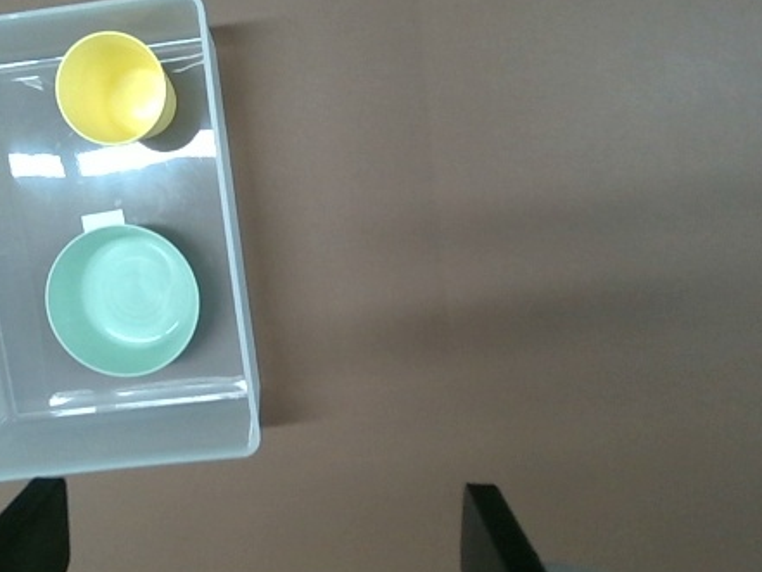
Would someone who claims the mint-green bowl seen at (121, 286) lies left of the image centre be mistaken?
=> no
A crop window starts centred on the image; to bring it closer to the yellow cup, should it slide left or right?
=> left
